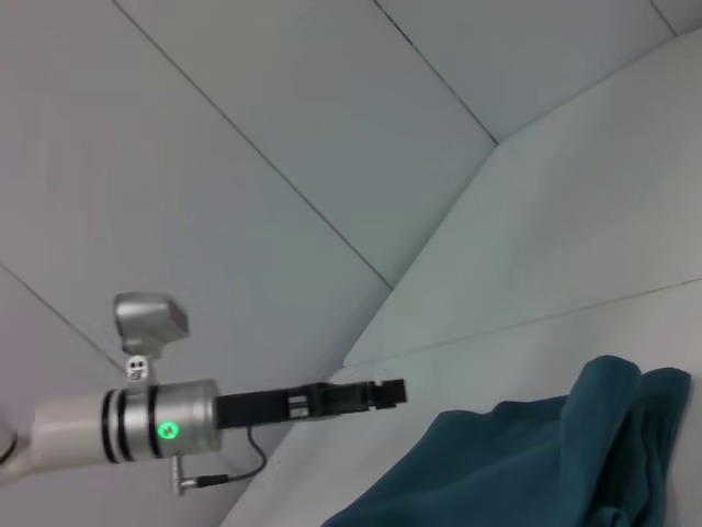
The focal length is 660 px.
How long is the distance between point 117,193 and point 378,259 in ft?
1.43

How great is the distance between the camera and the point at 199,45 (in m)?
1.10

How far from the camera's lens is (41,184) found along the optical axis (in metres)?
0.94

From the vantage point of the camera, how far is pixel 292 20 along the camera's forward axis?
118.8cm

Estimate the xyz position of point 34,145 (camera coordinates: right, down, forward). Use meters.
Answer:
(-0.457, -0.171, 0.951)

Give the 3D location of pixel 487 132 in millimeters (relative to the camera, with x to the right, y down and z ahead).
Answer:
(259, -266, 1324)

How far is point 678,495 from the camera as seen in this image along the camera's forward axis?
1.227 feet

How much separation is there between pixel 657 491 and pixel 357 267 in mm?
778

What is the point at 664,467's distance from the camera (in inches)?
15.66

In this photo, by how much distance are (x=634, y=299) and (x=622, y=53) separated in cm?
64.3

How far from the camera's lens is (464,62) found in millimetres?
1249

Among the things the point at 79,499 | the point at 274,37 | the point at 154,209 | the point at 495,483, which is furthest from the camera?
the point at 274,37

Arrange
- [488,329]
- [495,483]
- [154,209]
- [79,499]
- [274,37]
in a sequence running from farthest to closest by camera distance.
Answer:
[274,37] > [154,209] > [79,499] > [488,329] > [495,483]

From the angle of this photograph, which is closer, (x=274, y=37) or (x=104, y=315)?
(x=104, y=315)

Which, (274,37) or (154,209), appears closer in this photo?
(154,209)

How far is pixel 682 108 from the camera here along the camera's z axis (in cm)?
77.9

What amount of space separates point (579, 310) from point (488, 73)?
74.0cm

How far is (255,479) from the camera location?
3.005 feet

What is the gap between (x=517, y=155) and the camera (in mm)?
1160

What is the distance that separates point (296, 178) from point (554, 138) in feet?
1.39

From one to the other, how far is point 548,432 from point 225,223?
0.68 meters

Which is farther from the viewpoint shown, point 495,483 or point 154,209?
point 154,209

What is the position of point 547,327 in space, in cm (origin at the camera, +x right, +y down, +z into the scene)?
(17.9, 5.8, 62.7)
